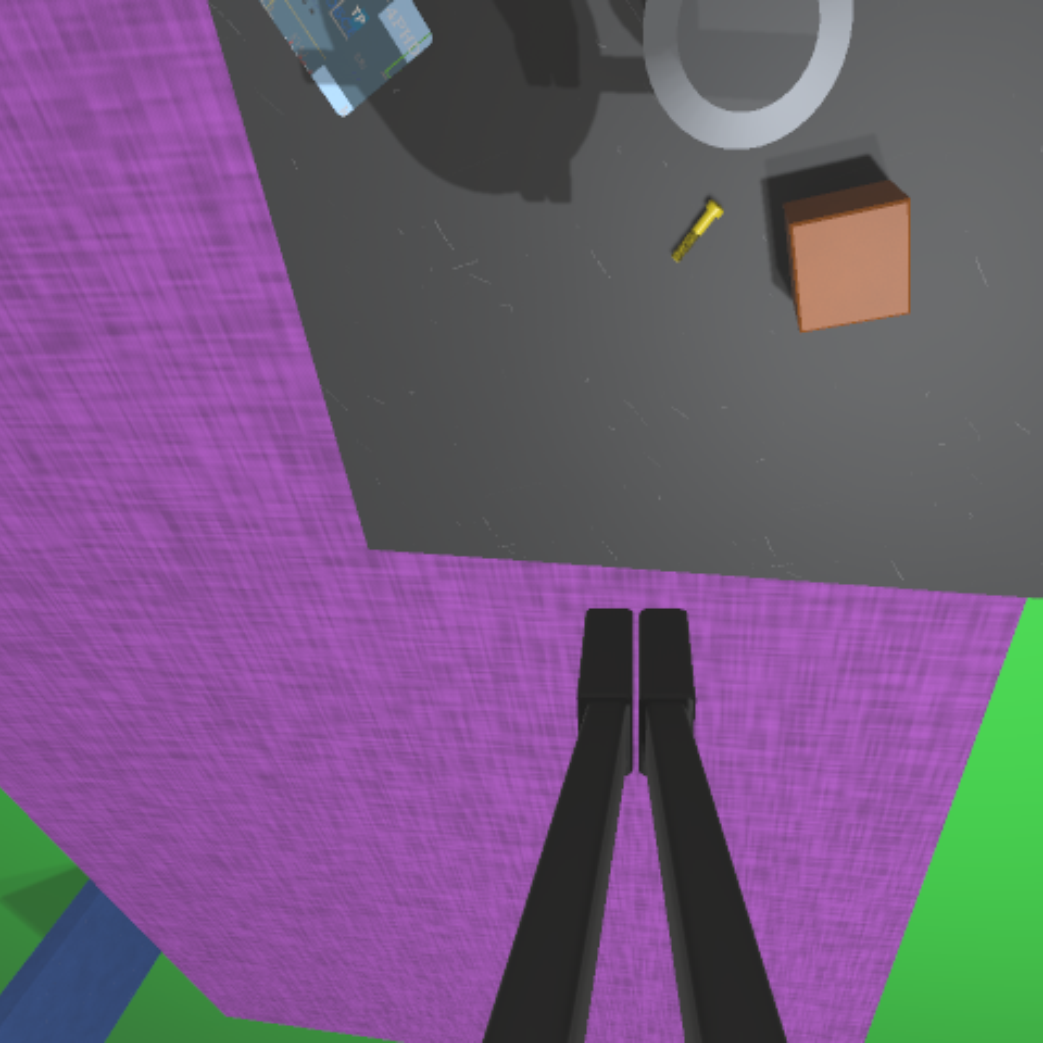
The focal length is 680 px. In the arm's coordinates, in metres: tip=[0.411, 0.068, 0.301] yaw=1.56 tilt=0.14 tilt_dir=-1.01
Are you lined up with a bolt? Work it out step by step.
Bolt: at (698, 229)
Spot straight below the gripper: (694, 295)
Gap right in the picture ≈ 0.000 m
Gap up in the picture ≈ 0.030 m
Picture right, in the arm's axes = (cos(yaw), sin(yaw)) = (cos(1.56), sin(1.56)) = (0.011, 1.000)
Picture up, in the arm's axes = (-sin(yaw), cos(yaw)) = (-1.000, 0.011)
Move = gap right * picture right + gap up * picture up = 0.000 * (0.011, 1.000) + 0.030 * (-1.000, 0.011) = (-0.030, 0.000) m
New position = tip + move = (0.411, 0.068) + (-0.030, 0.000) = (0.381, 0.068) m
Length of the move = sqrt((-0.030)^2 + 0.000^2) = 0.030 m
Lined up (within 0.02 m)? 0.030 >= 0.02, so no
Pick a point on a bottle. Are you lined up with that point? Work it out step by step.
Bottle: at (744, 64)
Spot straight below the gripper: (694, 295)
Gap right in the picture ≈ 0.013 m
Gap up in the picture ≈ 0.091 m
Picture right, in the arm's axes = (cos(yaw), sin(yaw)) = (cos(1.56), sin(1.56)) = (0.011, 1.000)
Picture up, in the arm's axes = (-sin(yaw), cos(yaw)) = (-1.000, 0.011)
Move = gap right * picture right + gap up * picture up = 0.013 * (0.011, 1.000) + 0.091 * (-1.000, 0.011) = (-0.091, 0.014) m
New position = tip + move = (0.411, 0.068) + (-0.091, 0.014) = (0.320, 0.082) m
Length of the move = sqrt((-0.091)^2 + 0.014^2) = 0.092 m
Lined up (within 0.02 m)? 0.092 >= 0.02, so no
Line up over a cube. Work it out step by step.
Cube: at (850, 255)
Spot straight below the gripper: (694, 295)
Gap right in the picture ≈ 0.059 m
Gap up in the picture ≈ 0.030 m
Picture right, in the arm's axes = (cos(yaw), sin(yaw)) = (cos(1.56), sin(1.56)) = (0.011, 1.000)
Picture up, in the arm's axes = (-sin(yaw), cos(yaw)) = (-1.000, 0.011)
Move = gap right * picture right + gap up * picture up = 0.059 * (0.011, 1.000) + 0.030 * (-1.000, 0.011) = (-0.029, 0.059) m
New position = tip + move = (0.411, 0.068) + (-0.029, 0.059) = (0.382, 0.127) m
Length of the move = sqrt((-0.029)^2 + 0.059^2) = 0.066 m
Lined up to begin with (within 0.02 m)? 0.066 >= 0.02, so no
